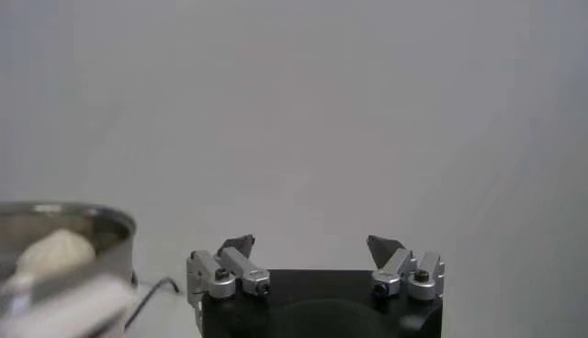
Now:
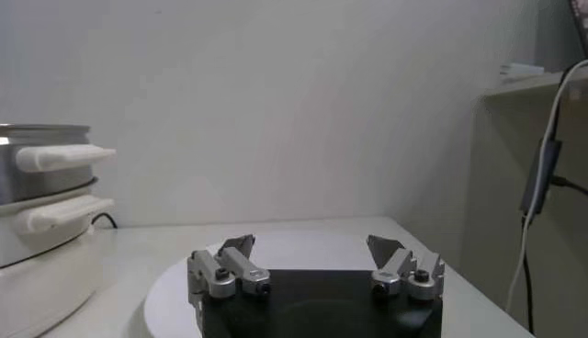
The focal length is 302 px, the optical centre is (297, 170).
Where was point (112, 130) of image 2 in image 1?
[191, 191]
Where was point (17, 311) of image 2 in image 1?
out of view
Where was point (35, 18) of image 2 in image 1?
[142, 70]
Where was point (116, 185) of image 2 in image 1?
[186, 250]
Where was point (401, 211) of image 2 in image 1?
out of view
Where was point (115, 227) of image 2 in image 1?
[179, 294]
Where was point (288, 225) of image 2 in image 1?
out of view
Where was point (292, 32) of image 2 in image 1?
[419, 99]
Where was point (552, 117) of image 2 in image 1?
out of view
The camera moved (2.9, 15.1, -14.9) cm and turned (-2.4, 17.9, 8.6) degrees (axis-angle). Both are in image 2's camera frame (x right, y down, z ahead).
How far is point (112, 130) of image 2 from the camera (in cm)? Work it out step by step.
Match in image 1: (191, 191)
Lens distortion: small
With the camera's turn undone = (191, 191) rotated by (2.4, -17.9, -8.6) degrees = (73, 207)
Disparity in y = 207 - 130 = 77 px
Pixels from centre = 207 - 170 = 37 px
Depth = (focal length * move down - pixels from centre * move ahead) / disparity = (302 * 15.1 - 37 * (-14.9)) / 77 = (4560.2 - (-551.3)) / 77 = 5111.5 / 77 = 66.4 cm
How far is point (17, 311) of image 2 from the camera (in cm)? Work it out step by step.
Match in image 1: out of view, so can't triangulate
Depth ~ 28.8 cm
